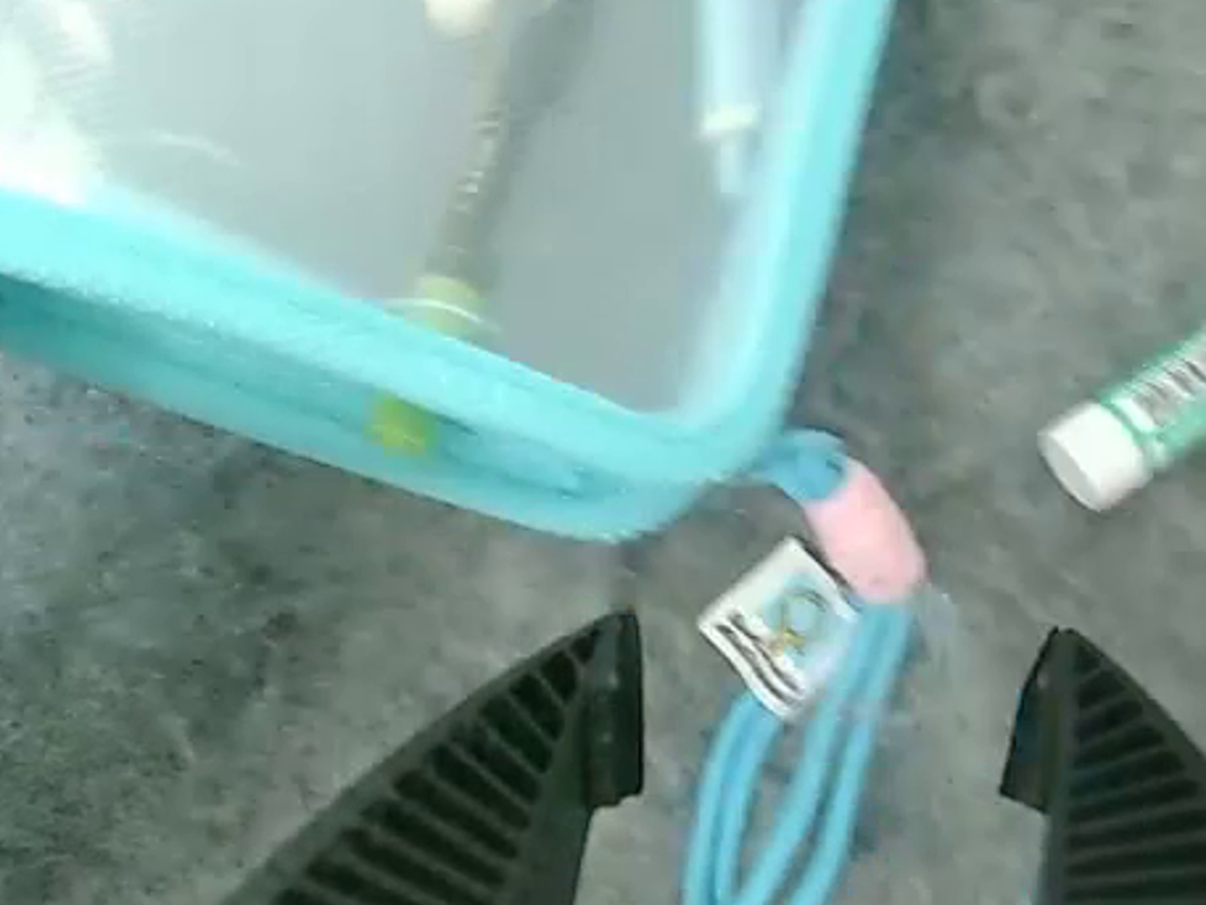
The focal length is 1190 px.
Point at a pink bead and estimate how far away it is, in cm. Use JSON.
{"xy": [864, 534], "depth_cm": 21.5}
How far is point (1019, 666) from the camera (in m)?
0.259
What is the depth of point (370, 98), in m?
0.187
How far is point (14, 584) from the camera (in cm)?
24.5
